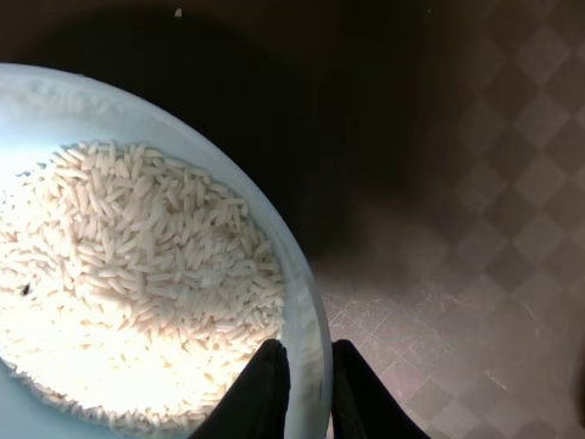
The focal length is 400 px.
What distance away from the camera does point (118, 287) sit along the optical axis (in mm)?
107

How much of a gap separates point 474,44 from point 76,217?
0.12 meters

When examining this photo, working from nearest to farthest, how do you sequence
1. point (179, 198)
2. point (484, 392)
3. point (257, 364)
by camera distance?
point (257, 364) < point (179, 198) < point (484, 392)

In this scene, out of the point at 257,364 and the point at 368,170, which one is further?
the point at 368,170

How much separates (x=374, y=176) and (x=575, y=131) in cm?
5.9

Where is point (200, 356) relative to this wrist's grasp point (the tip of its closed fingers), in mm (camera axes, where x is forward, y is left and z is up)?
(18, 28, -5)

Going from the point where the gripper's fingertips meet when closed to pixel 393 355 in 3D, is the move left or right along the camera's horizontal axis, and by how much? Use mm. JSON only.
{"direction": "right", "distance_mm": 31}

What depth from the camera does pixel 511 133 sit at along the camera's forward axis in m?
0.11

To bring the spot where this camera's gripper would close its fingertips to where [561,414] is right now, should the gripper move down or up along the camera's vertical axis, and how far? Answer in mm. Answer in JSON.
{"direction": "down", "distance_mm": 32}

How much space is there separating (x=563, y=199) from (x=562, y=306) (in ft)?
0.11

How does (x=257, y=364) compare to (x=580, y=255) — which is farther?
(x=580, y=255)

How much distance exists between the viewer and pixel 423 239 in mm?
120

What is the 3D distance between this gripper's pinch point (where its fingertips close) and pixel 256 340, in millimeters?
23

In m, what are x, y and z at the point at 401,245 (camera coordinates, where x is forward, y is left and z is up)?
(0.120, -0.033, -0.008)

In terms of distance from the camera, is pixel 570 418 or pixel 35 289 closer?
pixel 35 289

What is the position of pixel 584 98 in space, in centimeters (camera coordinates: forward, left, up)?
(10.9, -8.3, 3.4)

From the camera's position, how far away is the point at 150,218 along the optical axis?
4.24 inches

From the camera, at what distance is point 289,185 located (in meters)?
0.12

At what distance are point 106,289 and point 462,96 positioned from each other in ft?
0.37

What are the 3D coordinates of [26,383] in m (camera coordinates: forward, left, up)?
(0.122, 0.082, -0.050)

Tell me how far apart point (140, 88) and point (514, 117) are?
4.24 inches

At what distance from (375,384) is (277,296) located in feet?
0.16

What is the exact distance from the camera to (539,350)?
4.94 inches

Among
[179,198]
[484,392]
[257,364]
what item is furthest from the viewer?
[484,392]

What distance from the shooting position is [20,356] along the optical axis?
0.12 m

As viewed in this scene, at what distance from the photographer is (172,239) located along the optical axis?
109mm

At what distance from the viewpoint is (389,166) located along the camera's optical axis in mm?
116
